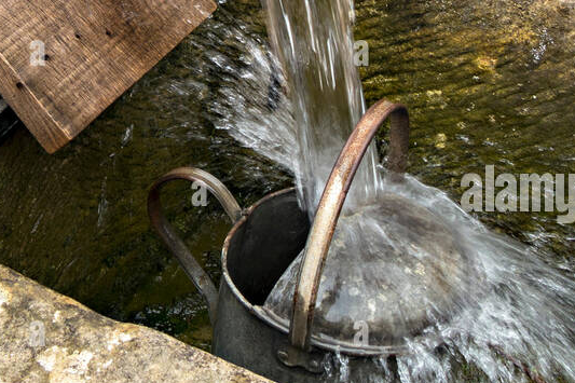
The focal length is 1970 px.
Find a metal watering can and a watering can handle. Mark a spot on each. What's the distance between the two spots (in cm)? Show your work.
Metal watering can: at (394, 311), depth ≈ 176.5 cm
Watering can handle: at (338, 205), depth ≈ 164.3 cm
Offset in the image plane ≈ 12.5 cm
Depth offset = 176.5 - 164.3 = 12.2 cm
Total distance = √(offset in the image plane² + depth offset²) = √(12.5² + 12.2²) = 17.5 cm
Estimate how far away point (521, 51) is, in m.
2.146
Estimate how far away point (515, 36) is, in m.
2.151
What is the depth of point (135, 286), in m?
2.314
